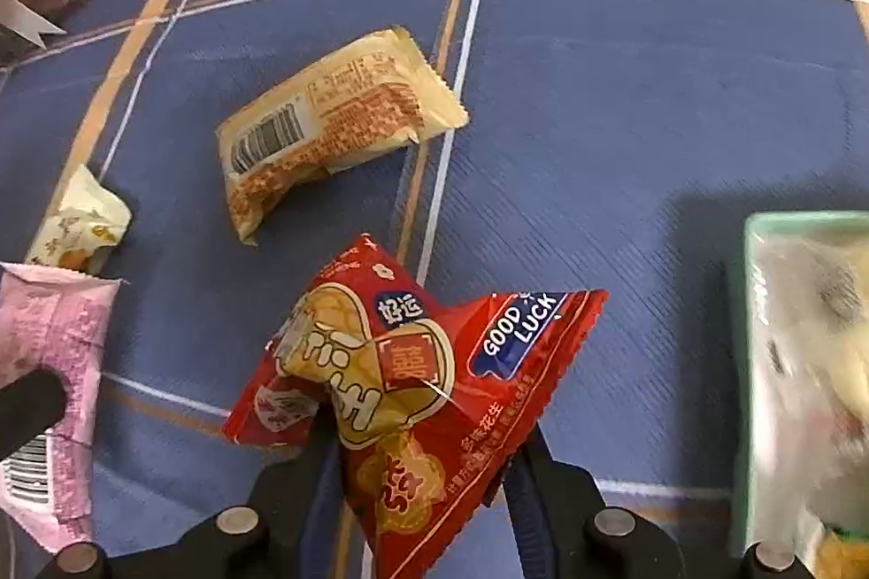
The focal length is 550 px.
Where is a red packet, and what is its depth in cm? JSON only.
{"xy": [419, 396], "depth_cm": 10.1}
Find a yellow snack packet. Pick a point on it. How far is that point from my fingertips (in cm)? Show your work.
Where the fingertips would meet: at (422, 425), depth ≈ 12.9 cm
Yellow snack packet: at (334, 121), depth ≈ 18.7 cm
Ahead = object depth - fingertip depth = 18.7 - 12.9 = 5.8 cm
Right of the fingertips ≈ -3.1 cm
Down from the fingertips ≈ -9.1 cm
Total distance = sqrt(ahead^2 + right^2 + down^2) = sqrt(5.8^2 + (-3.1)^2 + (-9.1)^2) = 11.2 cm
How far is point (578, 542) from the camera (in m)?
0.07
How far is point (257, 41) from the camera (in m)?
0.27
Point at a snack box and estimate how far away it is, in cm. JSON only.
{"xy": [759, 360], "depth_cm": 13.7}
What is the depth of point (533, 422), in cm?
9.9
